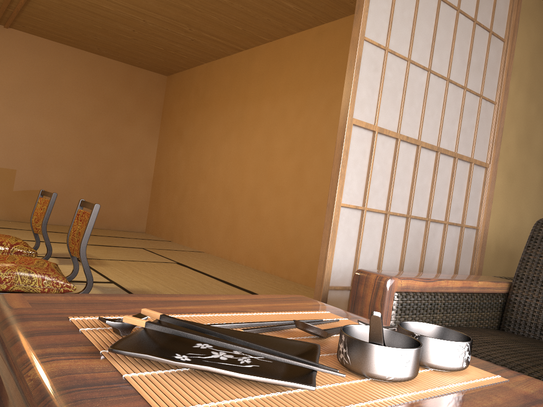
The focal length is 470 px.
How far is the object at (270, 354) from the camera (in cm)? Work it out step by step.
Opposite edges: (123, 316), (344, 374)
Physical span: about 21.6 cm
Span in pixels = sqrt((344 - 123)^2 + (374 - 316)^2) = 228 px
Depth = focal length * physical span / span in pixels = 470 * 21.6 / 228 = 44.5 cm
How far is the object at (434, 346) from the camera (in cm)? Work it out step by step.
Opposite edges: (397, 330), (472, 345)
Physical span: about 9.0 cm
Span in pixels = sqrt((472 - 397)^2 + (345 - 330)^2) = 76 px
Depth = focal length * physical span / span in pixels = 470 * 9.0 / 76 = 55.7 cm
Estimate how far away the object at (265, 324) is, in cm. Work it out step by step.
Opposite edges: (212, 326), (322, 321)
Physical span: about 14.3 cm
Span in pixels = sqrt((322 - 212)^2 + (326 - 321)^2) = 110 px
Depth = focal length * physical span / span in pixels = 470 * 14.3 / 110 = 61.1 cm
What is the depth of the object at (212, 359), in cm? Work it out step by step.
Opposite edges: (119, 339), (316, 380)
Physical span: about 19.3 cm
Span in pixels = sqrt((316 - 119)^2 + (380 - 339)^2) = 201 px
Depth = focal length * physical span / span in pixels = 470 * 19.3 / 201 = 45.1 cm
